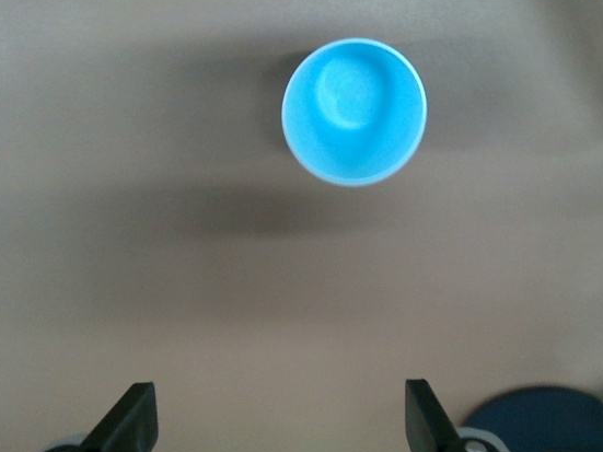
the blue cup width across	0.082 m
